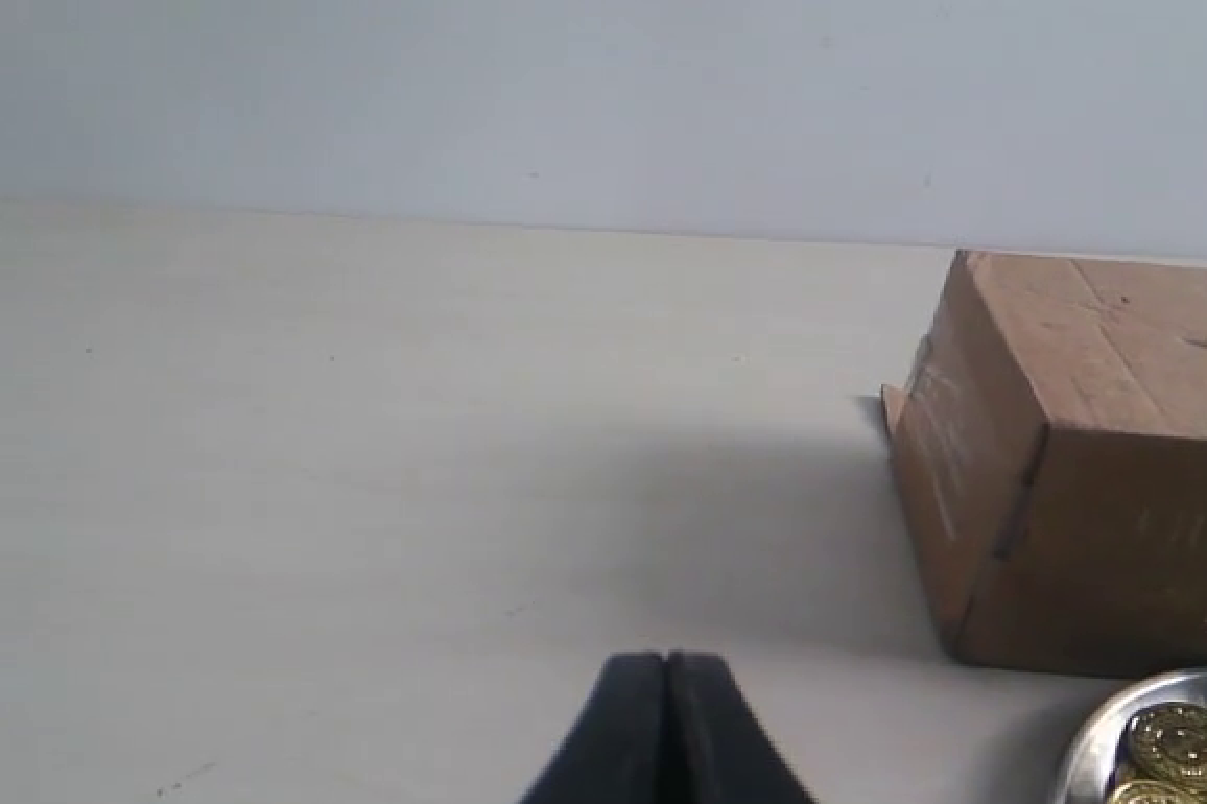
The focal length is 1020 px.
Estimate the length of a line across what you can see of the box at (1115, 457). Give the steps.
Real size ~ 16.2 cm
Opposite edges: (1115, 264), (1115, 673)
Apparent size = 673 - 264 = 409 px
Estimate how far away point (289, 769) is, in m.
0.316
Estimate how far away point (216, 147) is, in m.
0.634
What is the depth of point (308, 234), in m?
0.635
